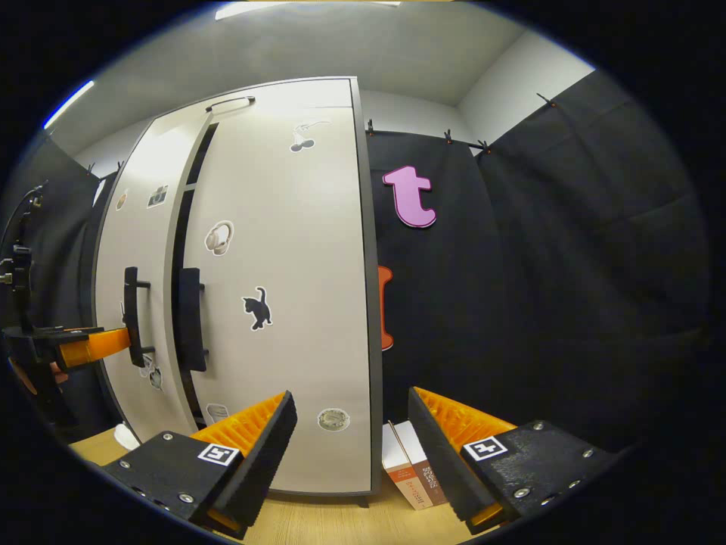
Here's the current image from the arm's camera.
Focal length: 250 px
In the real scene, the spot at [182, 153] and the spot at [506, 305] are separated by 103cm, point to point.
In the real scene, the spot at [480, 344] and the spot at [352, 423] are separated by 62cm, point to point.
In the real scene, the spot at [411, 358] and the spot at [255, 145] are separated by 75cm, point to point.
